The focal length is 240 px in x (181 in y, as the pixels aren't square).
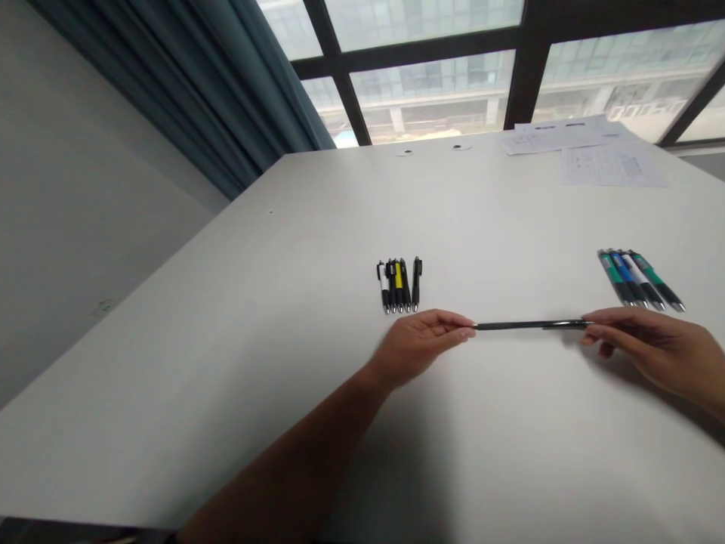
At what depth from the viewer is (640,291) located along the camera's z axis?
9.79 inches

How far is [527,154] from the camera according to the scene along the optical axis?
1.948 ft

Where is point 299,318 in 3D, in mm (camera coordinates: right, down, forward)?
(-97, 103, 431)

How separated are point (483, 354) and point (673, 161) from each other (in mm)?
800

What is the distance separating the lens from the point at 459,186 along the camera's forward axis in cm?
56.2

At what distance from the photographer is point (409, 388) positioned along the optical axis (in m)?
0.289

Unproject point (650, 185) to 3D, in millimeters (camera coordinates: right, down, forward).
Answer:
(637, -260, 385)

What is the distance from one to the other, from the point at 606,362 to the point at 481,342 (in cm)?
13.9

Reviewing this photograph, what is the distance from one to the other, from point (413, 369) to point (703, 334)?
0.272 meters

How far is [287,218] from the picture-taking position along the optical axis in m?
0.690

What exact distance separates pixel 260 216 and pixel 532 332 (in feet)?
2.363

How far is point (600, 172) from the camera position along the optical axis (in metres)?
0.458

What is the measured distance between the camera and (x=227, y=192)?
1457 mm

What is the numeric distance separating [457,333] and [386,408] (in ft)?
0.499

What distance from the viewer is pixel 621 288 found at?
262mm

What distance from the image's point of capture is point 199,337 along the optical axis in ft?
1.455

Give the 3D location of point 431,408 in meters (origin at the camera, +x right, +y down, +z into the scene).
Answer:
(0.081, 0.213, 0.264)

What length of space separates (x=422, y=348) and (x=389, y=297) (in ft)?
0.470
